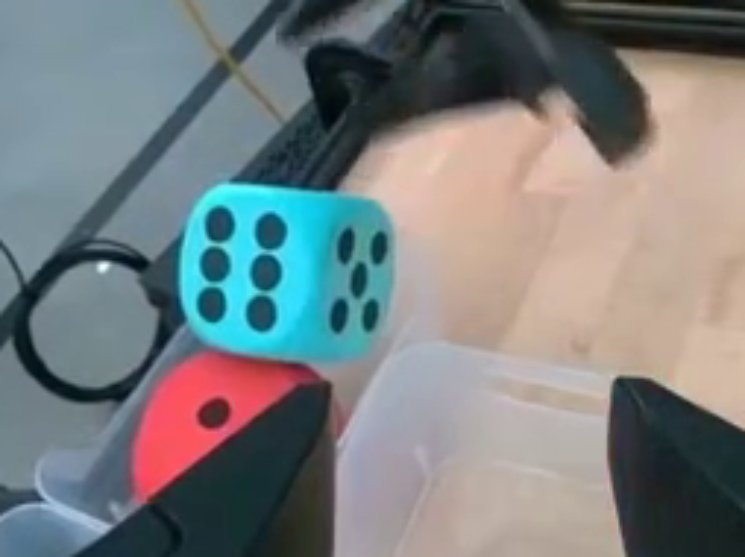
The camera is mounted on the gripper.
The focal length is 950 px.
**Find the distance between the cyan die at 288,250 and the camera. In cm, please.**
around 46.1cm

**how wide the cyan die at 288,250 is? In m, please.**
around 0.111m

